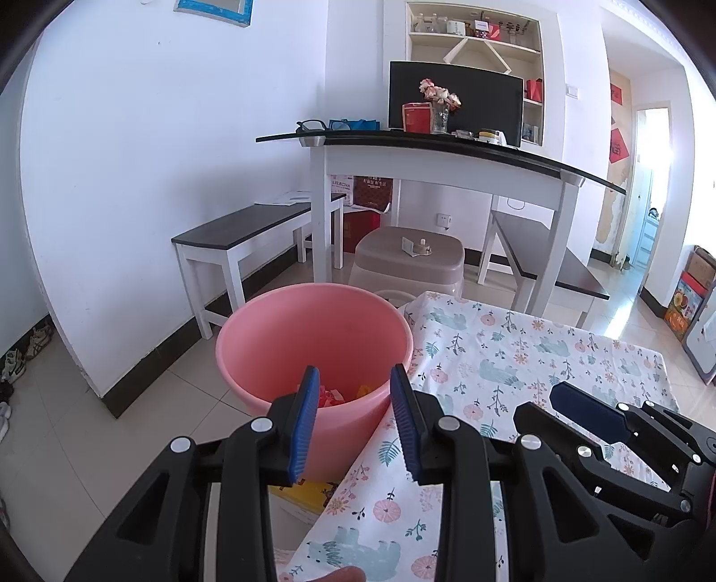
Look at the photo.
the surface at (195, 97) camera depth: 68.3 cm
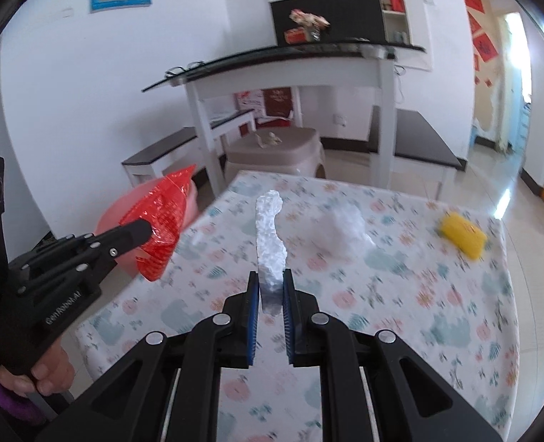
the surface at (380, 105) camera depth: 43.9 cm
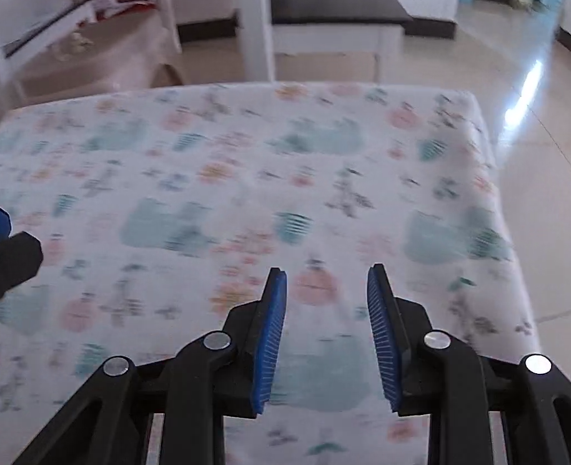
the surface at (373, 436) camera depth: 12.4 cm
